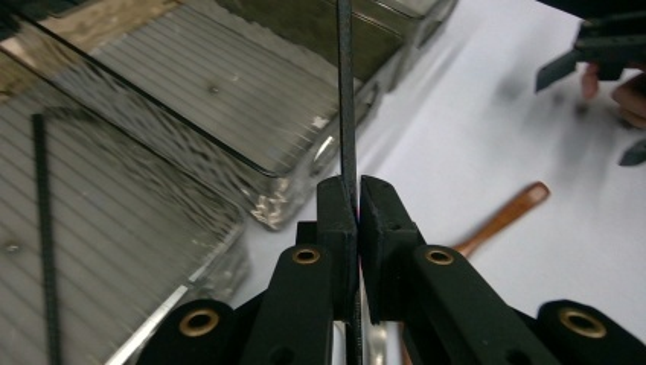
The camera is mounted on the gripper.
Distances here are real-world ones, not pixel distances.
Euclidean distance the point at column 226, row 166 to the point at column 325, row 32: 16.0 centimetres
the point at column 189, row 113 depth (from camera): 27.4 centimetres
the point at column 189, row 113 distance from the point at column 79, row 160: 8.6 centimetres
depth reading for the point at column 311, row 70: 31.4 centimetres
